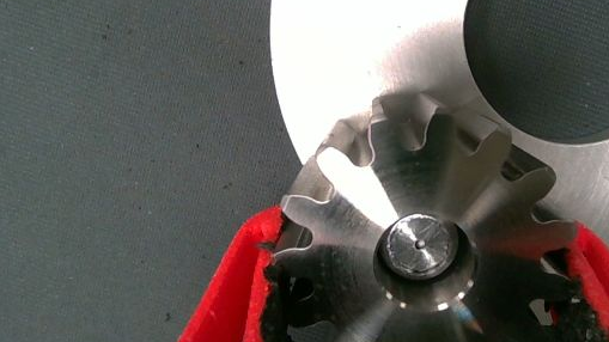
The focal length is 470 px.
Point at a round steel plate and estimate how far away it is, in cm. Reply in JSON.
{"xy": [363, 19], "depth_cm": 10.7}
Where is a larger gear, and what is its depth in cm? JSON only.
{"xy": [425, 262], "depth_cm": 7.7}
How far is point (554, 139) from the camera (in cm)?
11.3
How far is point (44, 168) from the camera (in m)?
0.12
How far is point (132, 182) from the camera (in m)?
0.12
